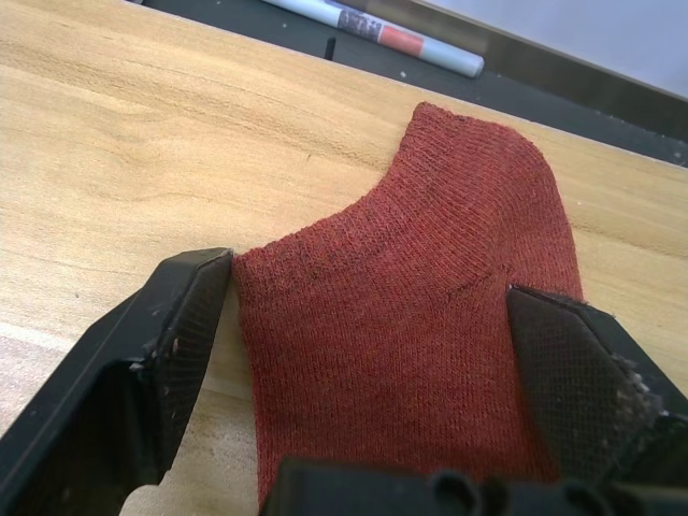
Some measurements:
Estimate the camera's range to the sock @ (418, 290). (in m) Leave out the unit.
0.104
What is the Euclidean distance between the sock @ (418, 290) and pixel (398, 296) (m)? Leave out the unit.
0.005
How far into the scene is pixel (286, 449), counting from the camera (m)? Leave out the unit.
0.091
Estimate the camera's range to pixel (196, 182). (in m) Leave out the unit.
0.117
